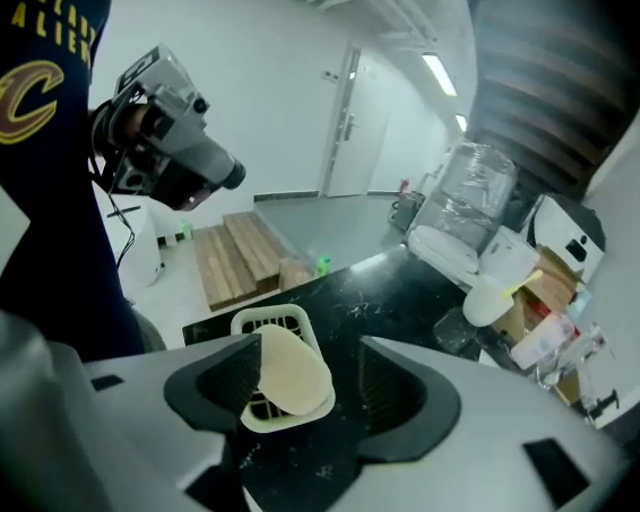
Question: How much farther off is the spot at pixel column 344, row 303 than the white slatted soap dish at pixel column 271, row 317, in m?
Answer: Roughly 0.05 m

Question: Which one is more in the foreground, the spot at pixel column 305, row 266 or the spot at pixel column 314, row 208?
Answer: The spot at pixel column 305, row 266

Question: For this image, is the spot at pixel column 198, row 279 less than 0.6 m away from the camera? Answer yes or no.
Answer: No

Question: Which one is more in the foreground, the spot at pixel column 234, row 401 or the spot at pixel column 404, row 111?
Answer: The spot at pixel column 234, row 401

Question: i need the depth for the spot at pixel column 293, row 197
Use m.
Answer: Roughly 2.09 m

